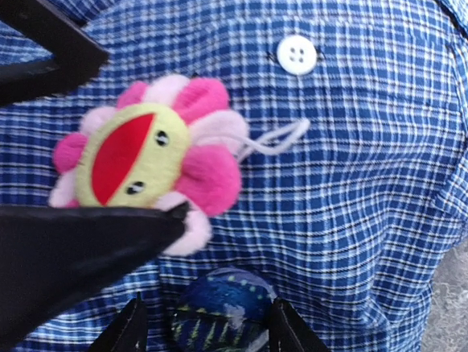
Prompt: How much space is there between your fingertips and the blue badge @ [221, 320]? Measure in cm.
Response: 1

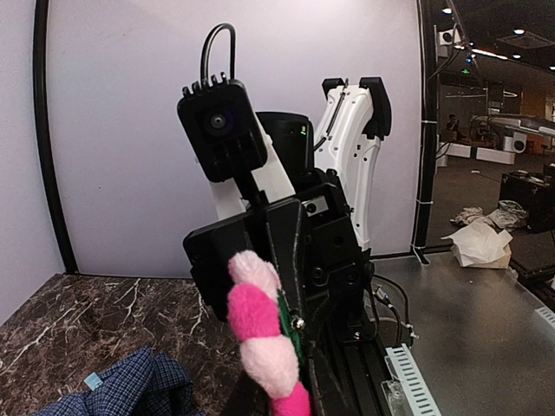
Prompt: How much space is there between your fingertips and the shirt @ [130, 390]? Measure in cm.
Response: 29

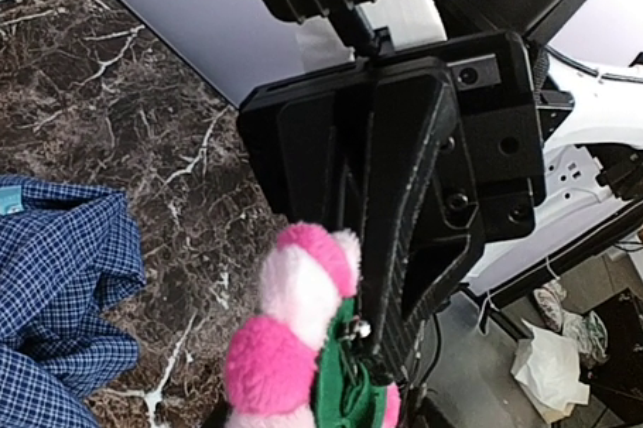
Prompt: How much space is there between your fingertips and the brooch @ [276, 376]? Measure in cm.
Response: 4

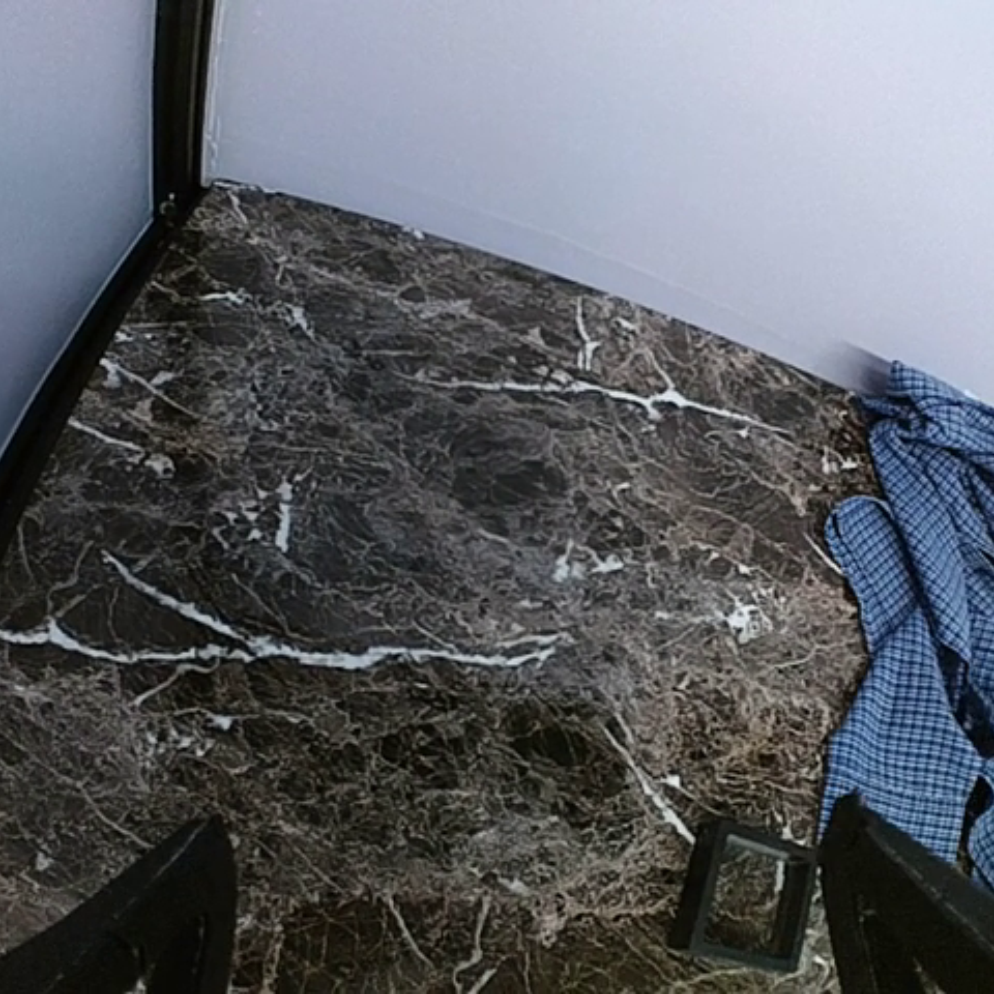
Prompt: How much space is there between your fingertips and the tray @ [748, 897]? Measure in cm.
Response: 30

